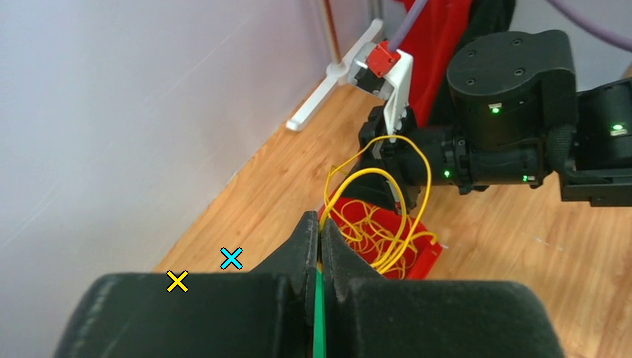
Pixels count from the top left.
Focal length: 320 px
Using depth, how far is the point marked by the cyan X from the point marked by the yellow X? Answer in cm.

57.7

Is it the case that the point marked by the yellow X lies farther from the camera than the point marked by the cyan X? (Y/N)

N

